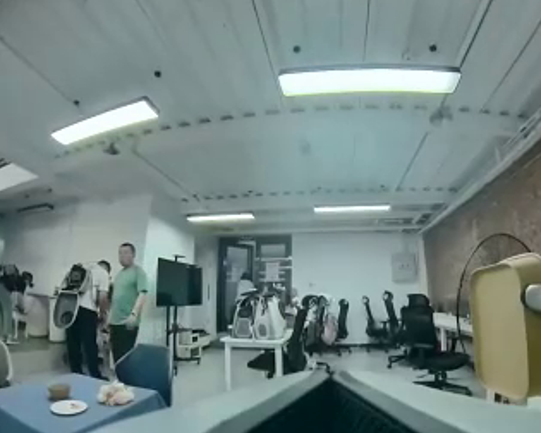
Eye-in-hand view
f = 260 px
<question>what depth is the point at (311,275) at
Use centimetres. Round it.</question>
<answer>503 cm</answer>
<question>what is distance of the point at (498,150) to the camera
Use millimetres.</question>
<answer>2189 mm</answer>
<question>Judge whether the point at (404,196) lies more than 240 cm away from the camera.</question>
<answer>Yes</answer>
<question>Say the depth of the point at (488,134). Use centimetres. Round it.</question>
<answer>202 cm</answer>
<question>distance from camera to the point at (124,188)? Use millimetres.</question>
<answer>4204 mm</answer>
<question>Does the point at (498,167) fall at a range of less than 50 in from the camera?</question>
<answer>No</answer>
